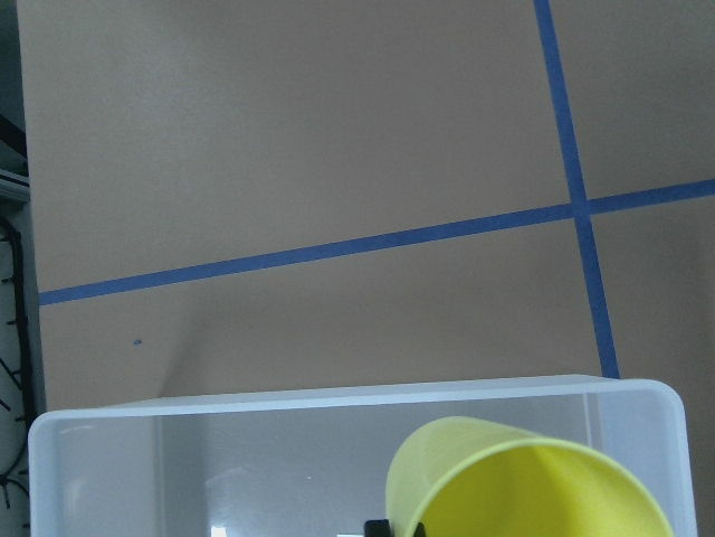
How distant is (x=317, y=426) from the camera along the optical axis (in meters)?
0.35

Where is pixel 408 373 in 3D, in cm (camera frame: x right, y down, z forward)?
(3.4, 6.9, 34.8)

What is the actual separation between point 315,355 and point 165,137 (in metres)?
0.20

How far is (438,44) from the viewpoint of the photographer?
361mm

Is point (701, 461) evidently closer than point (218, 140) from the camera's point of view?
Yes

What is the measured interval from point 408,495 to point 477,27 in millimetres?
308

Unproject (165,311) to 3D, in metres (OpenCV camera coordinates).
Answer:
(-0.140, 0.030, 0.380)

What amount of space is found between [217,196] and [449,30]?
20.2 centimetres

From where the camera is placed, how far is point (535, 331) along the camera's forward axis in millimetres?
337

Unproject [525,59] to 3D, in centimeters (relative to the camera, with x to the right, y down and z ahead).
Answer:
(11.4, -14.3, 35.1)

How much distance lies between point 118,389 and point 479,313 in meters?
0.27

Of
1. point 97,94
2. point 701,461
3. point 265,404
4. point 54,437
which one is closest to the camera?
point 265,404

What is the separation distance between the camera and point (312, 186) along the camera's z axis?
1.208 feet

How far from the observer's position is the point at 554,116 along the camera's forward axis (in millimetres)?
345

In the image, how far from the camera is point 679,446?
225 millimetres

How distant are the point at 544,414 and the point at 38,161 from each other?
0.42 metres

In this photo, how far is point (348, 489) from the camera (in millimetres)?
345

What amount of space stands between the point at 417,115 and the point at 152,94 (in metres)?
0.20

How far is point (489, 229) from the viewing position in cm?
34.6

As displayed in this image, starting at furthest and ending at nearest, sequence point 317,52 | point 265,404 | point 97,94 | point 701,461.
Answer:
1. point 97,94
2. point 317,52
3. point 701,461
4. point 265,404

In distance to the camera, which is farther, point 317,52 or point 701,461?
point 317,52

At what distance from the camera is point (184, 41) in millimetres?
394

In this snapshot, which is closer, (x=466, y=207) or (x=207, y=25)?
(x=466, y=207)
